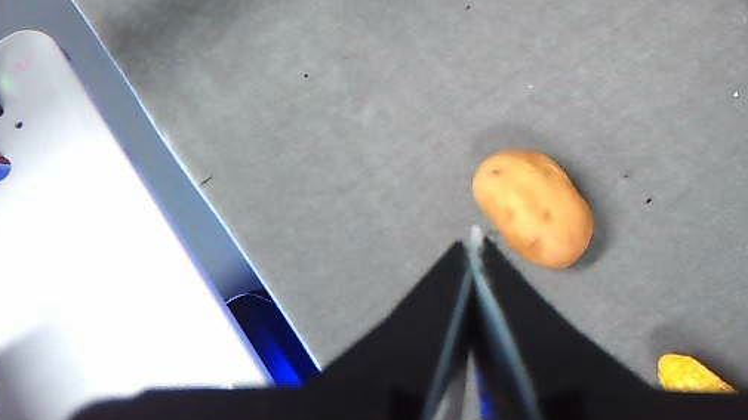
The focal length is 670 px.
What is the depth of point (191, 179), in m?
0.495
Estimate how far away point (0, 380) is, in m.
0.439
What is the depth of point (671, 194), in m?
0.495
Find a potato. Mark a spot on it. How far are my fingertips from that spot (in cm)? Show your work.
Where the fingertips would meet: at (480, 288), depth: about 12.3 cm
Potato: at (528, 195), depth: about 43.9 cm
Ahead = object depth - fingertip depth = 43.9 - 12.3 = 31.6 cm
Right of the fingertips: about 3.4 cm
Down from the fingertips: about 1.5 cm
Distance = sqrt(ahead^2 + right^2 + down^2) = sqrt(31.6^2 + 3.4^2 + 1.5^2) = 31.8 cm
